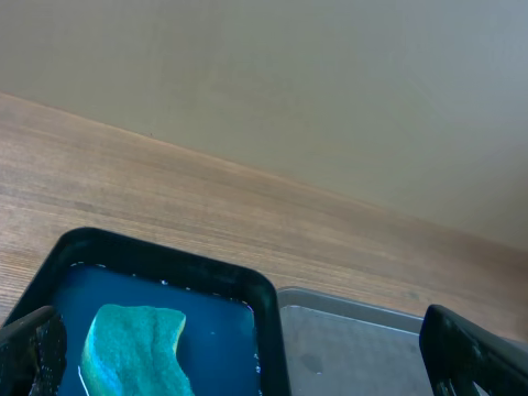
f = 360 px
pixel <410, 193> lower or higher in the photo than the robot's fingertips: higher
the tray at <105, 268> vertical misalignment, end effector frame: down: 12.1 centimeters
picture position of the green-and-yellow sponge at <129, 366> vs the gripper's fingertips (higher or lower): lower
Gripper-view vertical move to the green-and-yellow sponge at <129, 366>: down
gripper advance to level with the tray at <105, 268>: 18.3 centimeters
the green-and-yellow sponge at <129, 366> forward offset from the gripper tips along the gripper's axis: 8.2 centimeters
